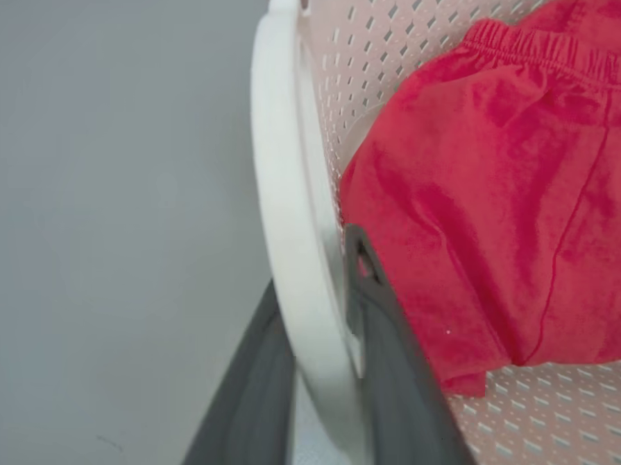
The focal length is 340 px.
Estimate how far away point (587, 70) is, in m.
0.147
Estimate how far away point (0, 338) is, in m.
0.322
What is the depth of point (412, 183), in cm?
15.1
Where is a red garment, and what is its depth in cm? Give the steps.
Pixel: (551, 184)
Endpoints: (521, 23), (602, 362)
Size in pixels = √((602 - 521)² + (362 - 23)²) = 349 px
Physical size ≈ 16.0 cm
Depth = focal length × physical size / size in pixels = 340 × 16.0 / 349 = 15.6 cm
